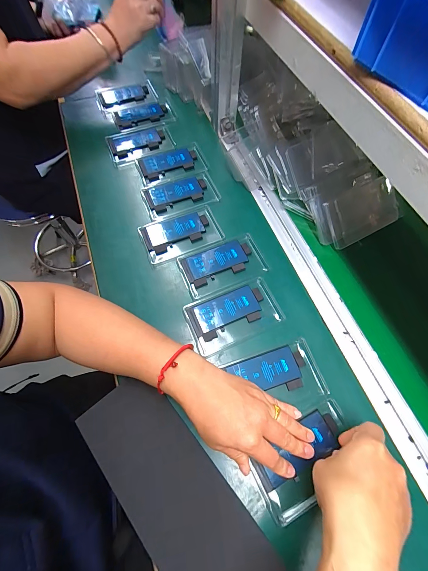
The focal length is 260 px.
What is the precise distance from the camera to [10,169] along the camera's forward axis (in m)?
0.642

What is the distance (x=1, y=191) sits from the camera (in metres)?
0.704

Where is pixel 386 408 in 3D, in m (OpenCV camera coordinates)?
(0.223, 0.160, 0.337)

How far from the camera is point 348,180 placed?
428 mm

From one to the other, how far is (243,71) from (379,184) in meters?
0.337

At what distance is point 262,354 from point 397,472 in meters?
0.169

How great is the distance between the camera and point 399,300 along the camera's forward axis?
444 mm

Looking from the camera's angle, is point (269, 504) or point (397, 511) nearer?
point (397, 511)

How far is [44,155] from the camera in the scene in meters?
0.623

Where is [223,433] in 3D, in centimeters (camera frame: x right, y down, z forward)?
(0.9, 14.7, 25.9)

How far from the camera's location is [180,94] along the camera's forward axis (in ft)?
1.900

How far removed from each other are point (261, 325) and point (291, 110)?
1.254 feet

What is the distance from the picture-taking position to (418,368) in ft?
1.446

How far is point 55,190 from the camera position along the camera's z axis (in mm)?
695

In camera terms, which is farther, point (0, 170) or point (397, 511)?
point (0, 170)

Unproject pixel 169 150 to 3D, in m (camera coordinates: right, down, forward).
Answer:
(-0.086, -0.261, 0.503)

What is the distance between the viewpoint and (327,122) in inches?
16.23

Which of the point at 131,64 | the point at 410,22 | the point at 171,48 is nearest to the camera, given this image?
the point at 410,22

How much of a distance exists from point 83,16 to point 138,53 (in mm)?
157

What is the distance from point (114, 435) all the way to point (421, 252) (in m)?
0.511

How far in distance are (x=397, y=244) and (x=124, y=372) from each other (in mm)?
445

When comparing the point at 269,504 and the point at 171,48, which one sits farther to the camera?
the point at 171,48

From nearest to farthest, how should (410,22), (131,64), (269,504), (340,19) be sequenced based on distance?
(410,22) < (269,504) < (340,19) < (131,64)
